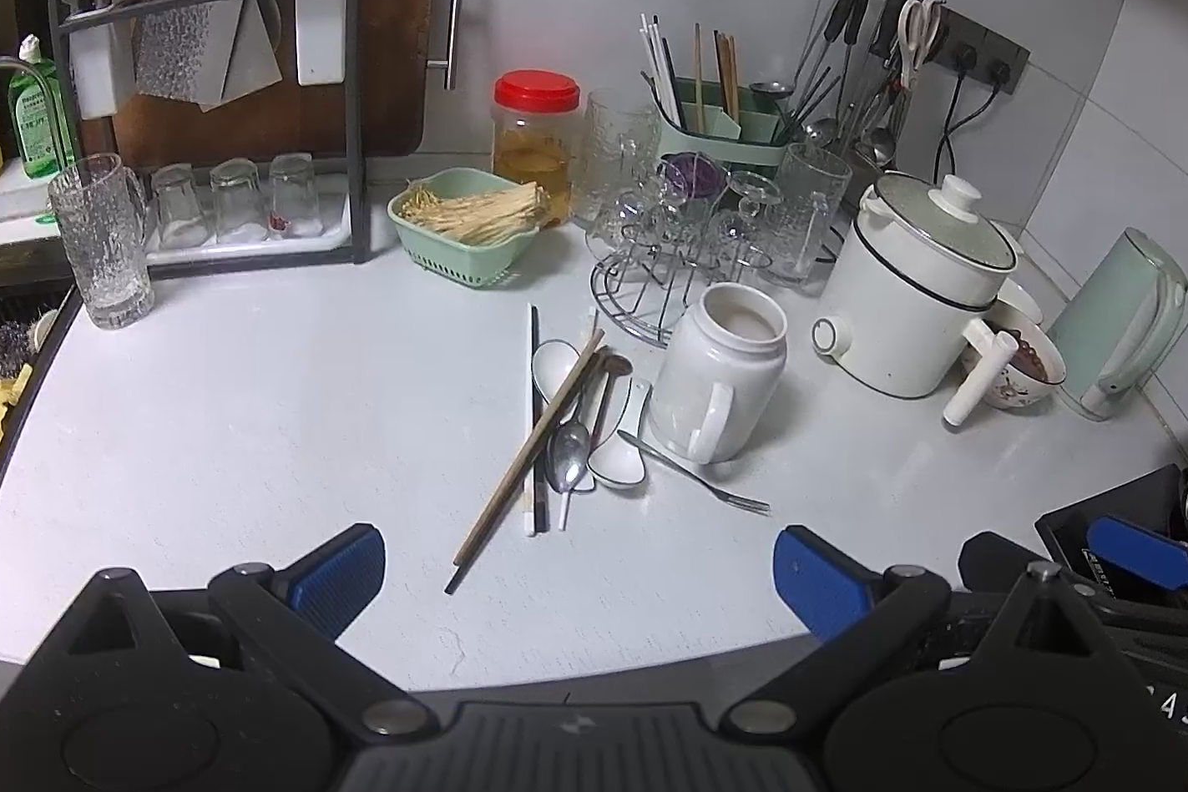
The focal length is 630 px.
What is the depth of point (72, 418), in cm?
40.1
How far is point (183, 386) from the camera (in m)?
0.450
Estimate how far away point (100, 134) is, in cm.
47.5
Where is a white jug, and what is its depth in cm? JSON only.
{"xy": [716, 380], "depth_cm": 42.8}
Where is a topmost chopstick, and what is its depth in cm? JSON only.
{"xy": [533, 447], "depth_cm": 46.0}
